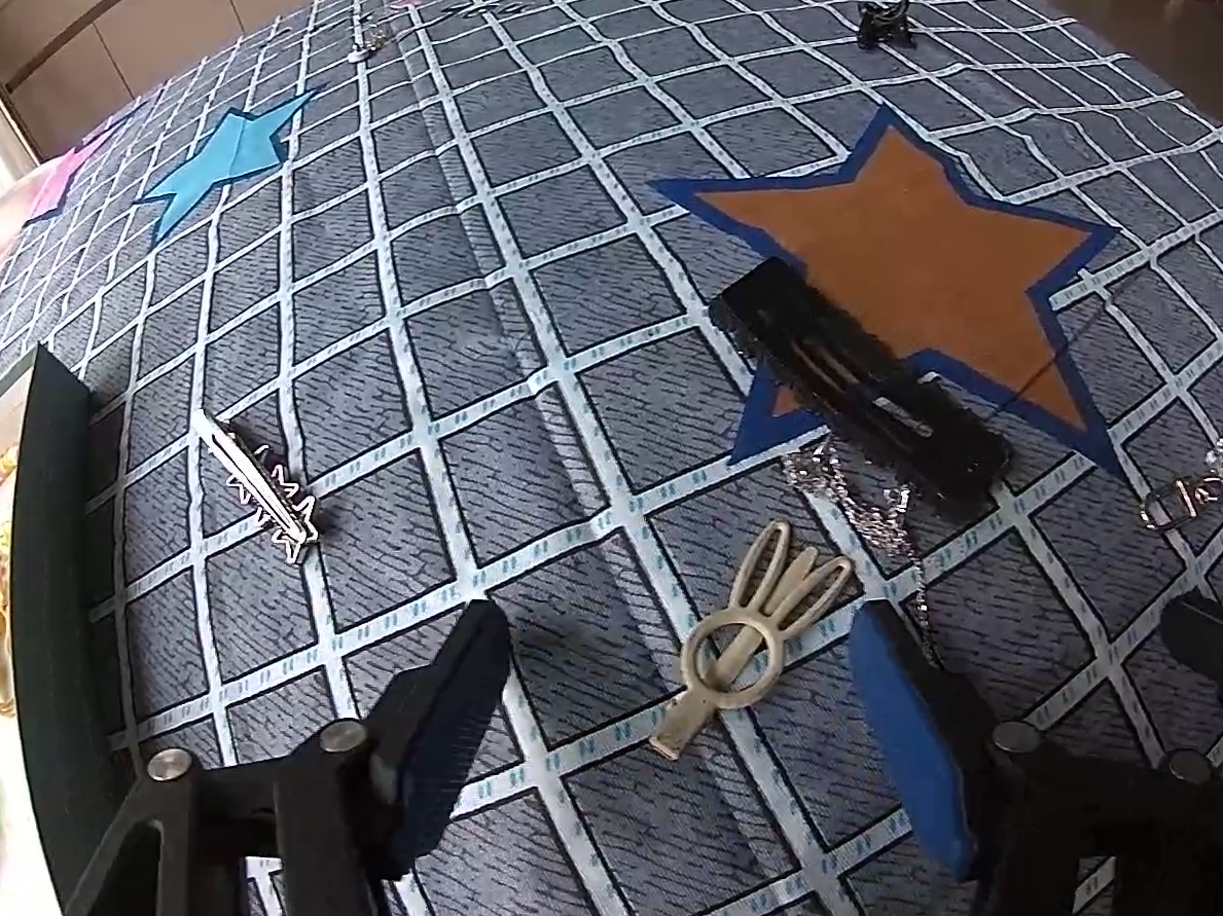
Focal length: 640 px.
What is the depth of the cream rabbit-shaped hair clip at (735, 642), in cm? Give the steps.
Actual size ~ 1.9 cm
Endpoints: (701, 619), (780, 673)
Size in the image = sqrt((780 - 701)**2 + (673 - 619)**2) = 96 px
Depth = focal length * actual size / size in the image = 640 * 1.9 / 96 = 12.7 cm
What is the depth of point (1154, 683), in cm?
11.0
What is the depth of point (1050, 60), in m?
0.26
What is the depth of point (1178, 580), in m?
0.12
